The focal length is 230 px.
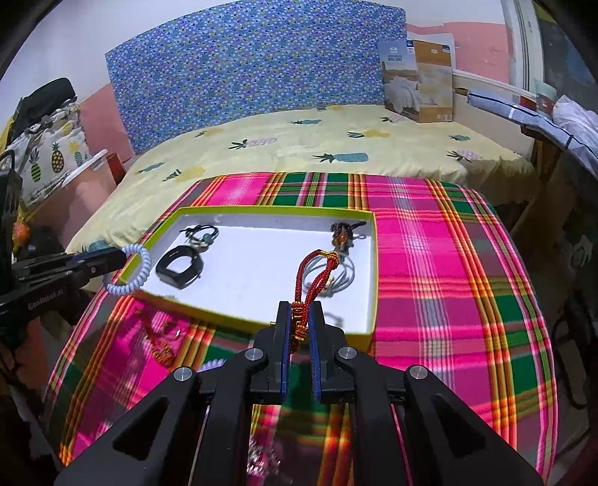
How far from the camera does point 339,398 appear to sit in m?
0.062

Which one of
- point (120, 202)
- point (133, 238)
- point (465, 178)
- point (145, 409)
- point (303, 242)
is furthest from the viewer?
point (120, 202)

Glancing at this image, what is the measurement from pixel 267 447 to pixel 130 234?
602 millimetres

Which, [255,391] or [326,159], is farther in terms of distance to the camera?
[326,159]

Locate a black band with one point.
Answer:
[179, 267]

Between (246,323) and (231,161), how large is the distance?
694mm

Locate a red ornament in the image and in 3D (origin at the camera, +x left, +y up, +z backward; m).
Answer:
(161, 337), at (0.139, -0.088, -0.193)

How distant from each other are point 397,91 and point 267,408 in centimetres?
159.2

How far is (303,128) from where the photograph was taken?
973 millimetres

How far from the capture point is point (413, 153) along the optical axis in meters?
0.657

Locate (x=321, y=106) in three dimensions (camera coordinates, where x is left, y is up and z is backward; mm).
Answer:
(-154, 925, -1263)

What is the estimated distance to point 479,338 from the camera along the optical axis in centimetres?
15.3

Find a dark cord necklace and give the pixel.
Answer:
(202, 234)

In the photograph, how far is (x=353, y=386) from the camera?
0.062 m

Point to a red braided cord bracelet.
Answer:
[314,277]

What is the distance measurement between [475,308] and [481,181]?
2.177ft

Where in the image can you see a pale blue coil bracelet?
(141, 274)

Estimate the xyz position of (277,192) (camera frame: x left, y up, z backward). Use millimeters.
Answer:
(33, 97, -372)

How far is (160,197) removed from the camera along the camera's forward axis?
590 mm

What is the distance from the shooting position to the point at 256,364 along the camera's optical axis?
70 mm

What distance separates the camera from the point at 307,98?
3.974ft

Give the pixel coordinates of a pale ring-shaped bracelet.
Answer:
[344, 279]

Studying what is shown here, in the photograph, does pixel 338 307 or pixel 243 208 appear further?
pixel 243 208
